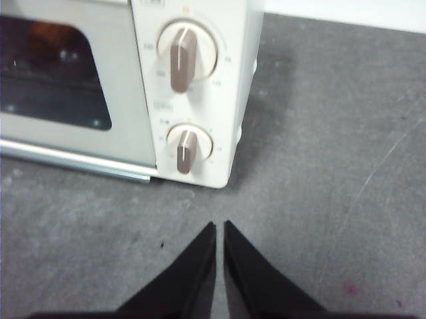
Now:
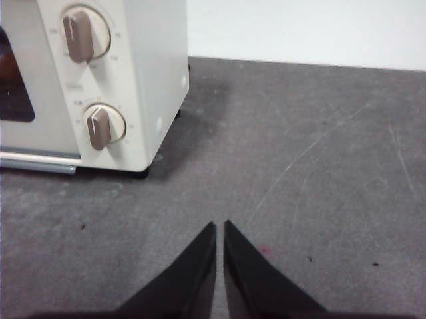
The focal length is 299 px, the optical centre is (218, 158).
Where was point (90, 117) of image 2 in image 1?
[180, 143]
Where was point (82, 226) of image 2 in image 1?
[162, 245]
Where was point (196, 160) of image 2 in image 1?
[266, 163]
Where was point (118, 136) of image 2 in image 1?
[202, 157]
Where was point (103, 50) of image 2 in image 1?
[206, 74]
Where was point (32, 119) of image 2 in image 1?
[109, 128]
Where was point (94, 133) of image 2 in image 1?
[183, 160]
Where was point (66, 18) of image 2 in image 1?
[175, 45]
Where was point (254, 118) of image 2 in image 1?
[324, 107]
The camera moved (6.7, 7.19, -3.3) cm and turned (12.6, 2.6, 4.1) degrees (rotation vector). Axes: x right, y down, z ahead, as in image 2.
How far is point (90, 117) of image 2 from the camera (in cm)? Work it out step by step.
Match in image 1: (180, 143)
Lens distortion: small
Corrected for the turn = (180, 143) rotated by (-12.6, -2.6, -4.1) degrees = (167, 213)
Disparity in y = 213 − 117 = 96 px
Pixels from centre = 213 − 158 = 55 px
Depth = (focal length × move down − pixels from centre × move ahead) / disparity = (299 × 7.19 − 55 × (-3.3)) / 96 = (2149.81 − (-181.5)) / 96 = 2331.31 / 96 = 24.3 cm
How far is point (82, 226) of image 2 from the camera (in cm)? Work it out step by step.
Match in image 1: (162, 245)
Lens distortion: small
Corrected for the turn = (162, 245) rotated by (-12.6, -2.6, -4.1) degrees = (151, 329)
Disparity in y = 329 − 226 = 103 px
Pixels from centre = 329 − 158 = 171 px
Depth = (focal length × move down − pixels from centre × move ahead) / disparity = (299 × 7.19 − 171 × (-3.3)) / 103 = (2149.81 − (-564.3)) / 103 = 2714.11 / 103 = 26.4 cm
